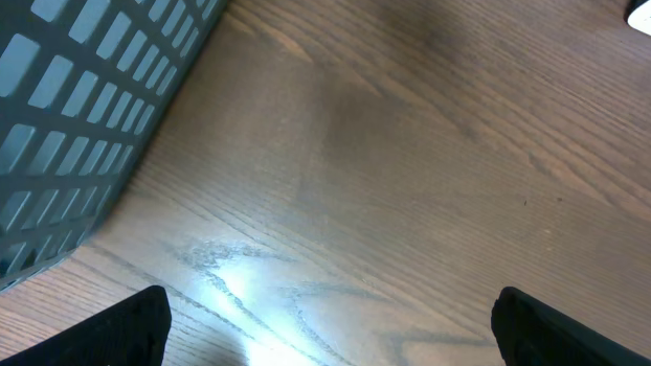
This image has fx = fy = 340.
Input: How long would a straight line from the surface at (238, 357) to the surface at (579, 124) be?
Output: 16.6 in.
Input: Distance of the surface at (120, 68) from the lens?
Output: 8.2 in.
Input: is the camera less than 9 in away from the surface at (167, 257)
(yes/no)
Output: No.
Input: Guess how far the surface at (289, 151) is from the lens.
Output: 13.2 in.
